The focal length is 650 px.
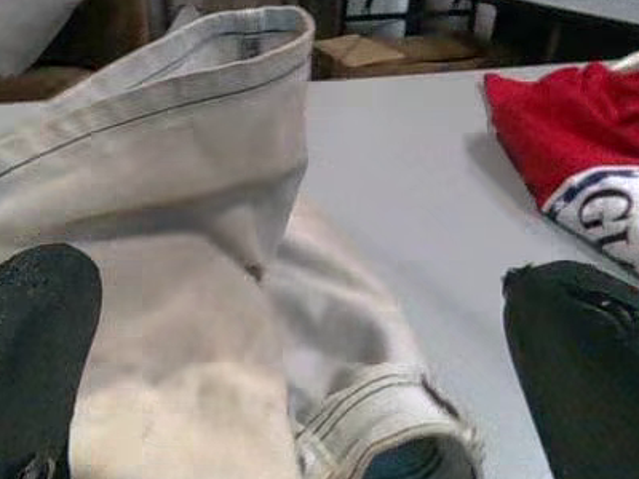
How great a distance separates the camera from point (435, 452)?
25.9cm

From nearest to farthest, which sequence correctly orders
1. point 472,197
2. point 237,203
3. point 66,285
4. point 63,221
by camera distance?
point 66,285 → point 63,221 → point 237,203 → point 472,197

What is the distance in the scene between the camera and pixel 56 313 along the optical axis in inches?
3.09

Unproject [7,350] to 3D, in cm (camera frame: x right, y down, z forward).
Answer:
(-3.3, 1.2, 6.6)

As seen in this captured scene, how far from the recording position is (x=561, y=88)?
595mm

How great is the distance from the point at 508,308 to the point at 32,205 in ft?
0.571

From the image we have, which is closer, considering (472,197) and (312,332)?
(312,332)

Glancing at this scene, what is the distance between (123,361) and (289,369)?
0.086 m

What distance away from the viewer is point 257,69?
0.885 feet

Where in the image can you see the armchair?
(21,29)

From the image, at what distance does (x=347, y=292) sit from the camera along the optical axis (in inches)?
14.43

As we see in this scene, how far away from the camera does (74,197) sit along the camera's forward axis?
0.756 ft

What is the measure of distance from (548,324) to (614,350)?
13 mm

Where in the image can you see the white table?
[404,189]

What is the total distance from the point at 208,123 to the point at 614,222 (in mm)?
313

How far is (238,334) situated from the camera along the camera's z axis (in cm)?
28.9

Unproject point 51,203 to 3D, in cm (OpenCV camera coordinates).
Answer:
(-9.6, -1.3, 22.5)

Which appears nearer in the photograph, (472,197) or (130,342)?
(130,342)

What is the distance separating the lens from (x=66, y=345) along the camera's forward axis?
8.3 cm
